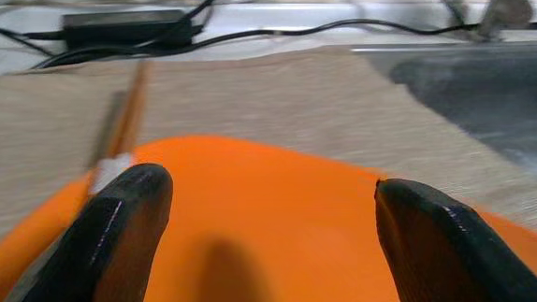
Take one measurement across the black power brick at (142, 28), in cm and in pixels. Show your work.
Real size ≈ 13.4 cm
Edge pixels: (62, 30), (194, 28)
Size in the image = √((194 - 62)² + (30 - 28)²) = 132 px
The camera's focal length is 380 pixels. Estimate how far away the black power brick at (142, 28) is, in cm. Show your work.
Depth = focal length × real size / size in the image = 380 × 13.4 / 132 = 38.6 cm
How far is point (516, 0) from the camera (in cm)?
45.6
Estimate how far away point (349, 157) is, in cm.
23.9
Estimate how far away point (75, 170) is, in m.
0.205
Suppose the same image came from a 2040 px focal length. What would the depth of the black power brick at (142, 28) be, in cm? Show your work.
Depth = focal length × real size / size in the image = 2040 × 13.4 / 132 = 207.1 cm
